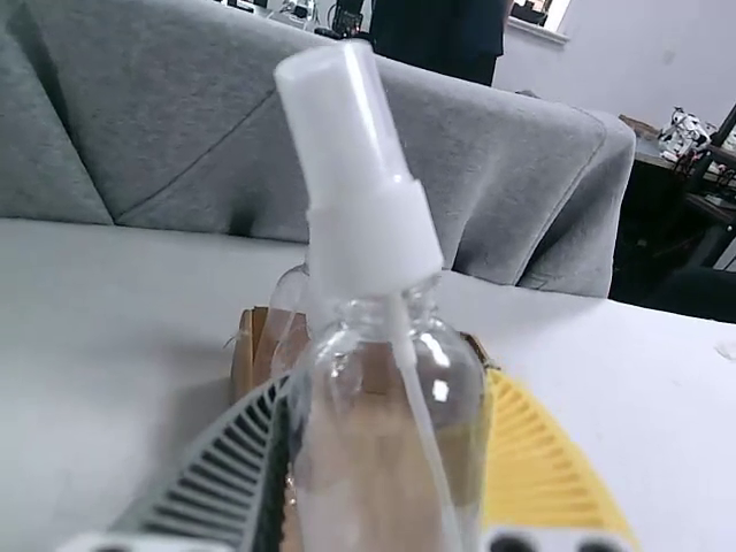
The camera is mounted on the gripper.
Input: Which has the larger distance to the camera, pixel 44,300 or pixel 467,489?
Output: pixel 44,300
Input: I need to know which of the grey sofa seen at 174,127 and pixel 674,176 is farther from the camera.
Output: pixel 674,176
Input: Pixel 431,521 vs pixel 637,73: is the first one farther from the camera?
Output: no
Input: Depth estimate for pixel 420,283, please. Give it in centimeters.
Output: approx. 9.2 centimetres
Input: What is the distance between the camera and pixel 661,449 in centimeters?
Output: approx. 39.4 centimetres
Input: What's the straight distance from pixel 431,521 over to the grey sofa seen at 174,127 in centimeters?
Output: approx. 35.1 centimetres
Input: Pixel 674,176 from pixel 661,449, distance in centimeters?
Output: approx. 171.7 centimetres
Input: Tell me how far it is between pixel 467,489 and pixel 637,73. Give it in centimeters.
Output: approx. 289.7 centimetres
